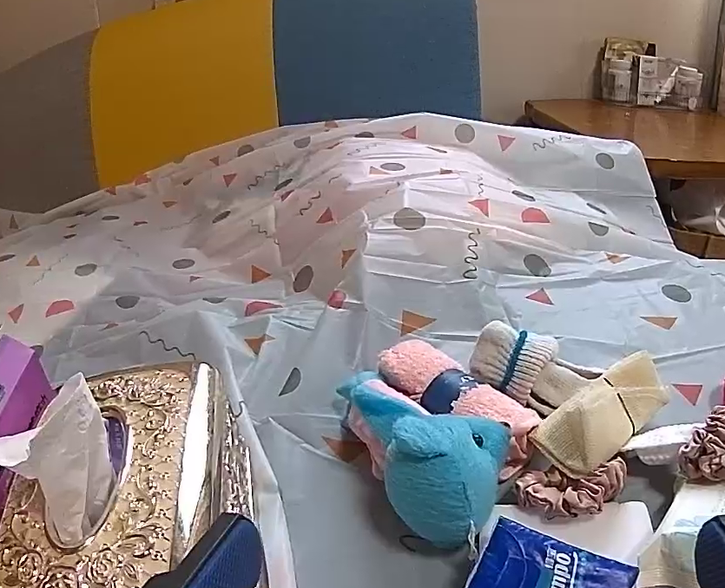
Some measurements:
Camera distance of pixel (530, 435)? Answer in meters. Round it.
0.30 meters
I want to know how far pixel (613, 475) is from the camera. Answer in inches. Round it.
10 inches
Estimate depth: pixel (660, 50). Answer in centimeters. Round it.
118 centimeters
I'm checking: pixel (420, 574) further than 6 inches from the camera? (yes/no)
Yes
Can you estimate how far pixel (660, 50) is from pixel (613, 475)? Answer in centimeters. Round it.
138 centimeters
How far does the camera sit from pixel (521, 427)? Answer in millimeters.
302 millimeters
